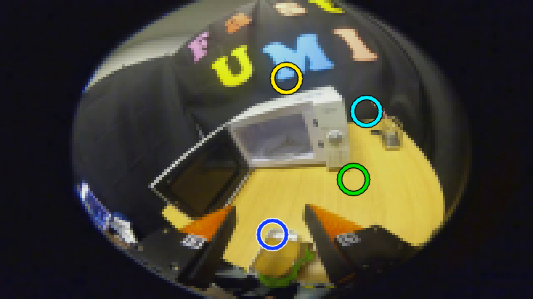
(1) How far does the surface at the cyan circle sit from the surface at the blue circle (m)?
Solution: 0.805 metres
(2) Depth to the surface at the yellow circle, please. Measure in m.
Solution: 0.674 metres
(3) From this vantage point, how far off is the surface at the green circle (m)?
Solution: 0.337 metres
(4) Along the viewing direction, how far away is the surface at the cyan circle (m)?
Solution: 0.592 metres
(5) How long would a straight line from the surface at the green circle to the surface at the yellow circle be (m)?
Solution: 0.701 metres
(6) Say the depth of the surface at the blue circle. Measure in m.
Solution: 0.256 metres
